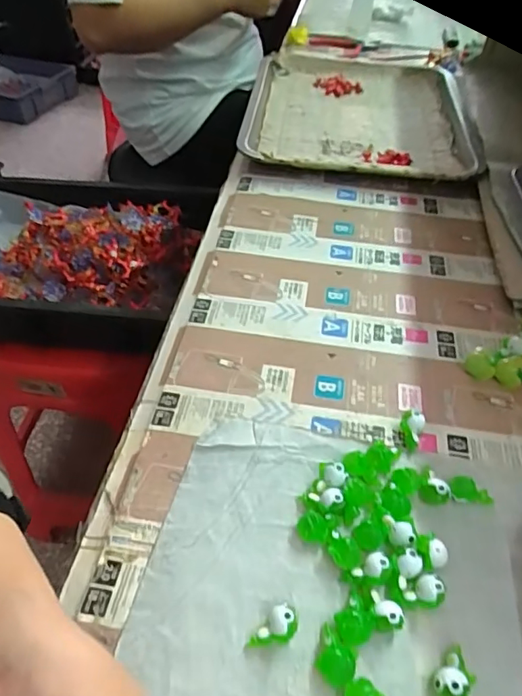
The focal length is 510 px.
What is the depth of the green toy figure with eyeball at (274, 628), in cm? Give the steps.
Endpoints: (285, 602), (250, 648)
True size ≈ 2.7 cm
Size in the image = √((285 - 250)² + (648 - 602)²) = 58 px
Distance from the camera = focal length × true size / size in the image = 510 × 2.7 / 58 = 23.7 cm
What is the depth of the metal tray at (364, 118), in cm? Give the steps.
Endpoints: (240, 126), (484, 157)
True size ≈ 29.2 cm
Size in the image = √((484 - 240)² + (157 - 126)²) = 246 px
Distance from the camera = focal length × true size / size in the image = 510 × 29.2 / 246 = 60.5 cm
